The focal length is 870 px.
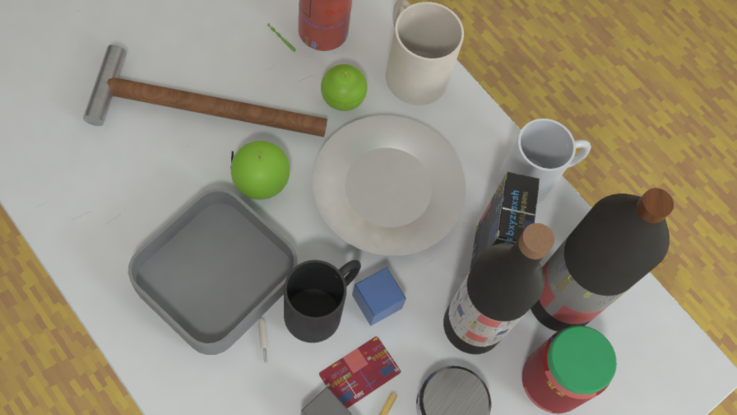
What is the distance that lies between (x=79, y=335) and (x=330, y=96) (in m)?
0.924

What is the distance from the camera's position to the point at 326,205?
3.663 feet

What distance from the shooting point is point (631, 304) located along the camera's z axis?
1117 millimetres

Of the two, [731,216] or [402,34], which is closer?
[402,34]

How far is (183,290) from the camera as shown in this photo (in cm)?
106.7

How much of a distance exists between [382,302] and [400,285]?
6.5cm

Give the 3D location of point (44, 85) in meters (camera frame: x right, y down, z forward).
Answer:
(-0.432, -0.163, 1.161)

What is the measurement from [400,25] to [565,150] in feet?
0.882

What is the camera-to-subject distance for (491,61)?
2131 millimetres

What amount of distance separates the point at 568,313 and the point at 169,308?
18.82 inches

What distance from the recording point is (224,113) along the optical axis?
114.8 cm

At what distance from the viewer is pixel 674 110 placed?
2124 mm

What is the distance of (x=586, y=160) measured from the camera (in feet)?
6.719

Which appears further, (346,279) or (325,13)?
(325,13)

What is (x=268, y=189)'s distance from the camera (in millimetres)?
1080

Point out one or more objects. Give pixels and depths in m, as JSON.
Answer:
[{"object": "bottle", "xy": [604, 258], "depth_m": 0.881}, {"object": "mug", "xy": [424, 39], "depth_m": 1.207}]

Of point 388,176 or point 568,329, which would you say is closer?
point 568,329

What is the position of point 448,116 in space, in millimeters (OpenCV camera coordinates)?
(110, -125, 1200)
